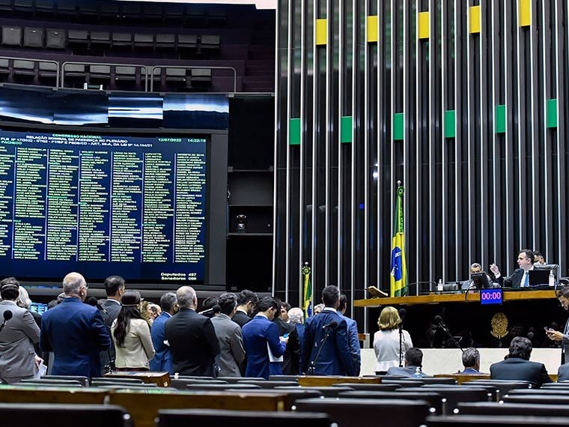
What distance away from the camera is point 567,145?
1587 centimetres

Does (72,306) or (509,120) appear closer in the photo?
(72,306)

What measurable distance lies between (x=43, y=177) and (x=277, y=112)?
4.56 metres

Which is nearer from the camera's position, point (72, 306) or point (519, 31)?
point (72, 306)

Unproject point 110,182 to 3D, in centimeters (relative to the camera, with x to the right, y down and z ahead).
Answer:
(-317, -57, 1711)

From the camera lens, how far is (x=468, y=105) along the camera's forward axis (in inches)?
662

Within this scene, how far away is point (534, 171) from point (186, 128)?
6427mm

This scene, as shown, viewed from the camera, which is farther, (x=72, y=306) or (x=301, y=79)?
(x=301, y=79)

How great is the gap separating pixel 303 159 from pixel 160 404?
14.9 m

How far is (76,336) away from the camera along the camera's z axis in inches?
246

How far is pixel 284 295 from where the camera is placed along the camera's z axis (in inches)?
690

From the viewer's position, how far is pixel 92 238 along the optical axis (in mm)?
17021

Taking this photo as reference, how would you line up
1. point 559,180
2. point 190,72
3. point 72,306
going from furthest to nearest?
1. point 190,72
2. point 559,180
3. point 72,306

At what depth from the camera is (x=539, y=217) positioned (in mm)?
15923

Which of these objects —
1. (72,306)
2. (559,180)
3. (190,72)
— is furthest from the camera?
(190,72)

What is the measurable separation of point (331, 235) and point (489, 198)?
9.87 feet

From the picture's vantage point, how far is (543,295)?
9.91 metres

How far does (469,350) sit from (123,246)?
10.7 meters

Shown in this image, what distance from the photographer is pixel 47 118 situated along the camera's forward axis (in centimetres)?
1751

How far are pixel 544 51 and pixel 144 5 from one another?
8.76 m

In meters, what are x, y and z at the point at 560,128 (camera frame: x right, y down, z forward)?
(4.68, -1.44, 15.92)

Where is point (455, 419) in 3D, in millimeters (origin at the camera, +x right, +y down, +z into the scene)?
(389, 467, 2132)

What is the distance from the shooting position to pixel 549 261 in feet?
51.3
